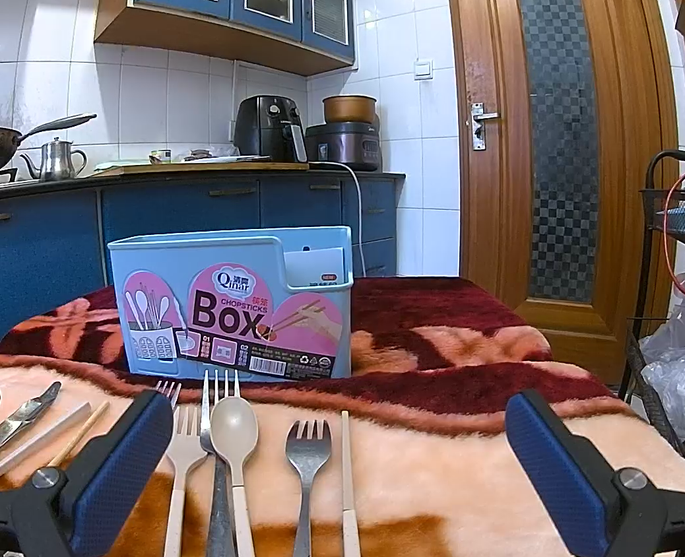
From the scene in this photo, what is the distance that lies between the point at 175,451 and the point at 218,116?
5.160ft

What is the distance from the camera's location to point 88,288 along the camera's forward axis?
742 mm

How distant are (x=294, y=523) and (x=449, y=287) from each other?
0.436 meters

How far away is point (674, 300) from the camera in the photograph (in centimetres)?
109.3

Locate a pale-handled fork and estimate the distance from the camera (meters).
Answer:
[178,486], 0.164 meters

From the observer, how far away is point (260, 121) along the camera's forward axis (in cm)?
131.9

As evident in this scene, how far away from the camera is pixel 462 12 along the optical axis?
1279 millimetres

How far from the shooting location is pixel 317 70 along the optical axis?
177.3cm

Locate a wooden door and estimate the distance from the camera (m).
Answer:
(557, 129), 1.231 m

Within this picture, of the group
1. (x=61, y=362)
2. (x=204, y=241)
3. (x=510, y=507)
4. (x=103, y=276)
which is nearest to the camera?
(x=510, y=507)

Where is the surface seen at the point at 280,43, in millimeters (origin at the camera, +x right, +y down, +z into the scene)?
(-239, -907, 1366)

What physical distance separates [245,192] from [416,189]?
84.8 centimetres

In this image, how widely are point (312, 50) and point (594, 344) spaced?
1.604 metres

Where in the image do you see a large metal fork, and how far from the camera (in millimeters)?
(216,505), 157 millimeters

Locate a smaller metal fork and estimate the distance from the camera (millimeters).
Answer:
[303,505], 161 millimeters

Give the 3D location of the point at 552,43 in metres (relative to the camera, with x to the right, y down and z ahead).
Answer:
(0.773, -0.859, 1.154)

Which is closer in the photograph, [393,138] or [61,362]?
[61,362]

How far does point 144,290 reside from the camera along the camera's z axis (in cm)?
28.1

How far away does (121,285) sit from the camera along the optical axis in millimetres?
284

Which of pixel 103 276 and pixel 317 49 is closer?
pixel 103 276

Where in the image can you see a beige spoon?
(237, 453)

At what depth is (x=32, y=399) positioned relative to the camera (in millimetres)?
227
